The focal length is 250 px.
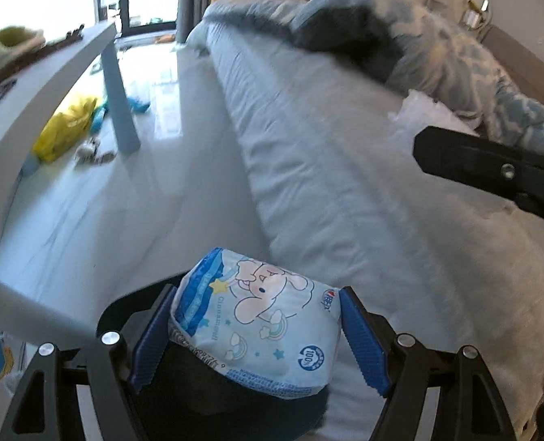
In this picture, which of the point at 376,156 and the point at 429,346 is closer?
the point at 429,346

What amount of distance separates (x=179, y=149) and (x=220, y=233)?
35.7 cm

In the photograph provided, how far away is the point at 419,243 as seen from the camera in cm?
15.7

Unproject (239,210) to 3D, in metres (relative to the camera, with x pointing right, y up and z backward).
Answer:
(-0.089, 0.028, -0.669)

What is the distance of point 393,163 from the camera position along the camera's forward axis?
191mm

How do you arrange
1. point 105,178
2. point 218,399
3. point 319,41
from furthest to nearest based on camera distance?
point 105,178 > point 218,399 > point 319,41

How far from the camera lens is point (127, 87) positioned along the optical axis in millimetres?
978

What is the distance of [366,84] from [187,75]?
3.822 feet

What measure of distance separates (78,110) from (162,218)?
636mm

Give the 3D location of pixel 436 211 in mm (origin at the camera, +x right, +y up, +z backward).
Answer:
(127, 7, -162)

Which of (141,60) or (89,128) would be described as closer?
(89,128)

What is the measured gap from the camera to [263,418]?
0.285 metres

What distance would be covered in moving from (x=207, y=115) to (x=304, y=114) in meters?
0.749

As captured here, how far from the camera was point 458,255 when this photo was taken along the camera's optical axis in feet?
0.468

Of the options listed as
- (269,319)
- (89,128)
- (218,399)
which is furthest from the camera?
(89,128)

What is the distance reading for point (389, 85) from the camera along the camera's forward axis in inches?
11.62

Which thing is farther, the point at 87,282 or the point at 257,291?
the point at 87,282

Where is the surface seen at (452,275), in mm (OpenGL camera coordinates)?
(127, -38, -137)

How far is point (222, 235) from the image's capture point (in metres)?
0.618

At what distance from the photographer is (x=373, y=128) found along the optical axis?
0.214 meters

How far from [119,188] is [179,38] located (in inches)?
56.56

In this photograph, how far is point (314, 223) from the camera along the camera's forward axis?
25.6 cm

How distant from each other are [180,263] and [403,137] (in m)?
0.522
